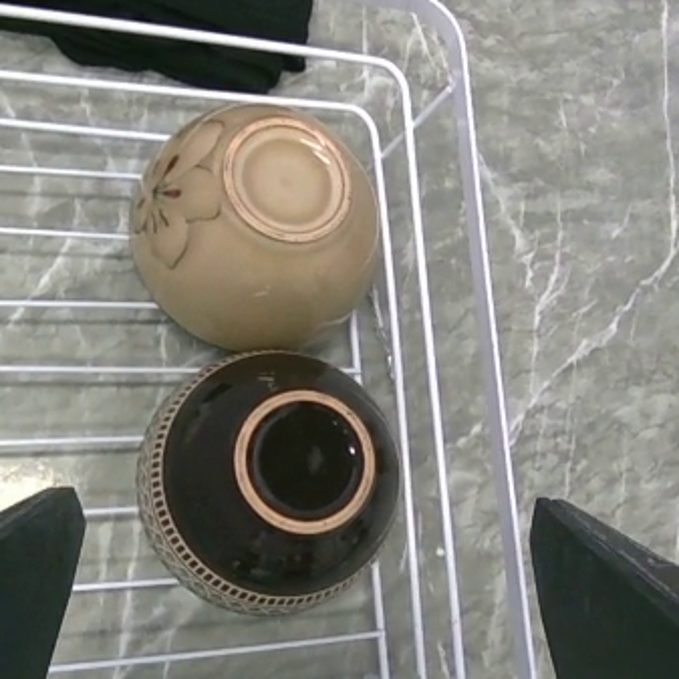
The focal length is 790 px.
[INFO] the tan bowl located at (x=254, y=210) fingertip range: 184 mm
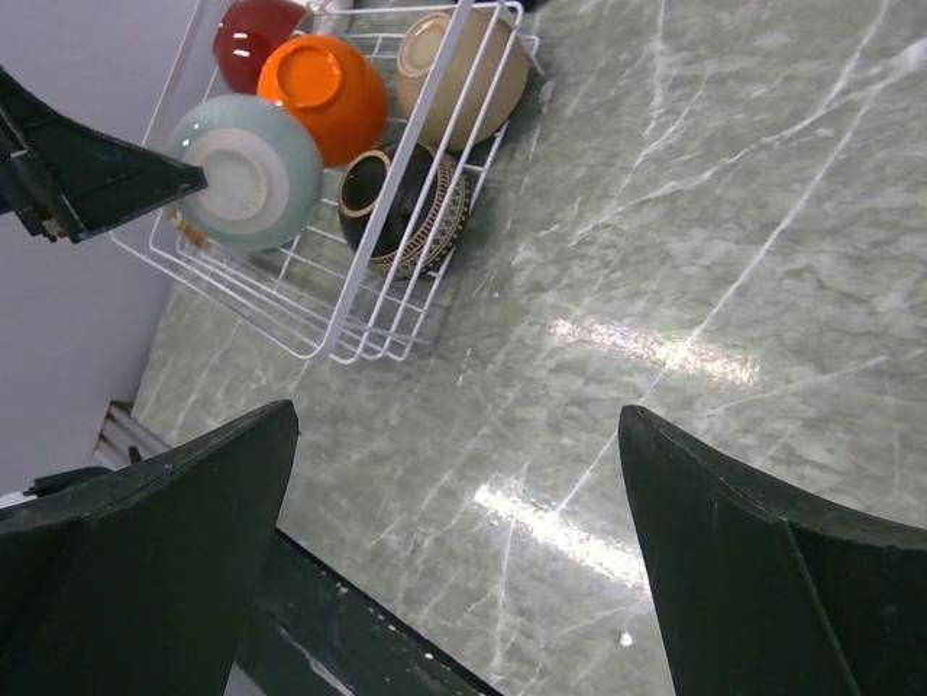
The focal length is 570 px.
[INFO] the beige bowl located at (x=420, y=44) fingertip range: 369 mm
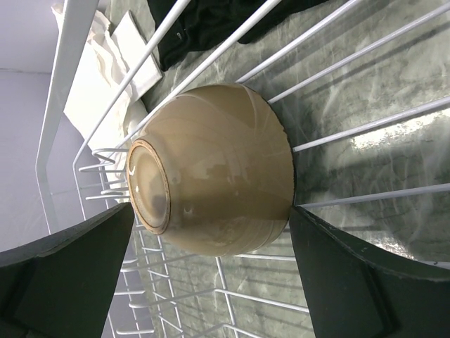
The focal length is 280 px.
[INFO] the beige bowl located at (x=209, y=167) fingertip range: 28 mm
